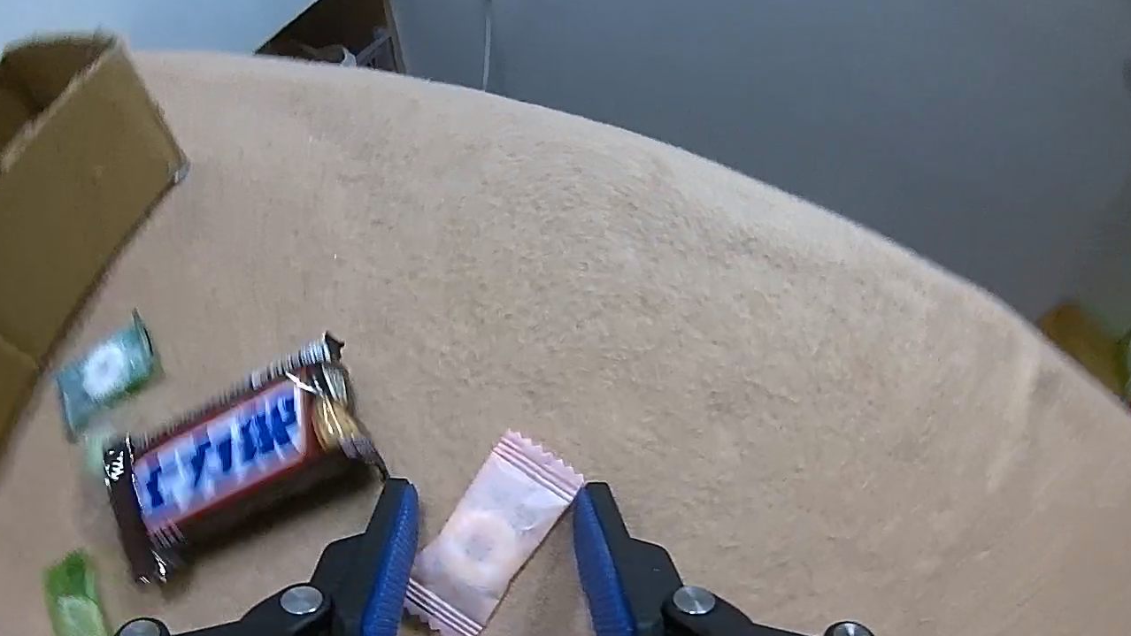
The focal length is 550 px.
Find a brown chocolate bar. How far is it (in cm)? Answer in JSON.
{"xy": [182, 486], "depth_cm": 11.3}
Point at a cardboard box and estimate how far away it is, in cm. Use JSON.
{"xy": [65, 130], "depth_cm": 12.2}
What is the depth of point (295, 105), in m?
0.191
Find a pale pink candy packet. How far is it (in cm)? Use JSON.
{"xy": [521, 489], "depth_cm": 12.3}
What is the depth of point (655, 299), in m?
0.145
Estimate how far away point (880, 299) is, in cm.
14.0
